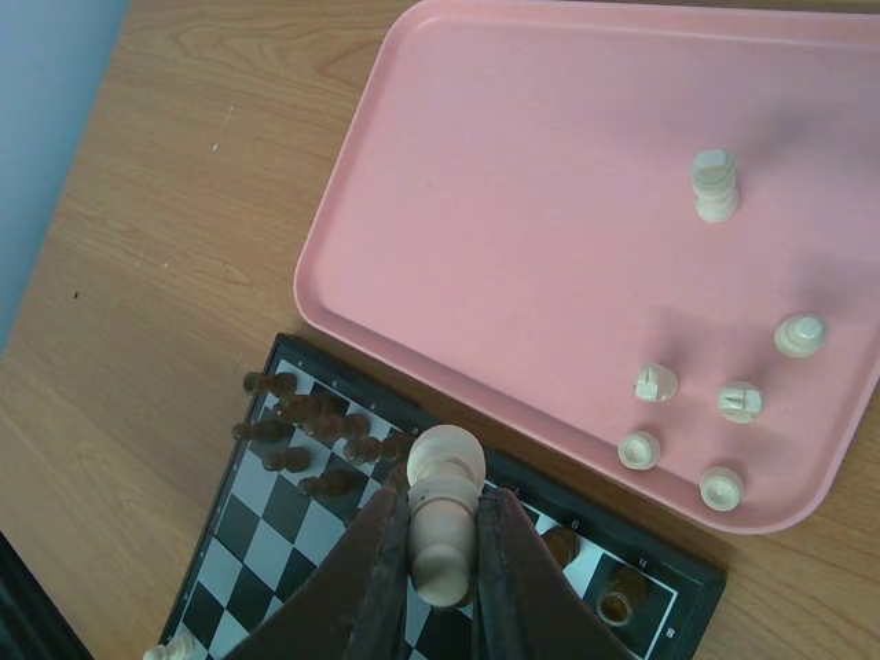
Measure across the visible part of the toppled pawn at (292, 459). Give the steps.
Actual size ≈ 2.9 cm
Edges: (263, 459), (311, 459)
Size in pixels = 311 − 263 = 48 px
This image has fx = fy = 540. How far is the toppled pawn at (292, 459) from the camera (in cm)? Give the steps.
Depth = focal length × actual size / size in pixels = 540 × 2.9 / 48 = 32.6 cm
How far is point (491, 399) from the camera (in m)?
0.28
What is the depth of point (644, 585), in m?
0.23
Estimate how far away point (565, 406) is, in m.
0.27
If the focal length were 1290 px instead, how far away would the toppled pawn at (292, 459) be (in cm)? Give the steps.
Depth = focal length × actual size / size in pixels = 1290 × 2.9 / 48 = 77.9 cm
